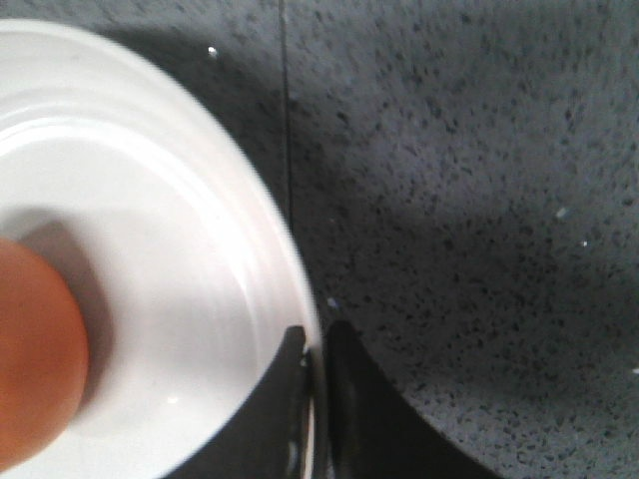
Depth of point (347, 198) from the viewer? 168 millimeters
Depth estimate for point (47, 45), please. 144 millimeters
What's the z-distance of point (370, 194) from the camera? 167 millimeters
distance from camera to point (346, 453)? 66 millimeters
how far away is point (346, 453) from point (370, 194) 111 millimeters
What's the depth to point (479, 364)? 164 millimeters
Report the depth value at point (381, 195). 167 millimeters
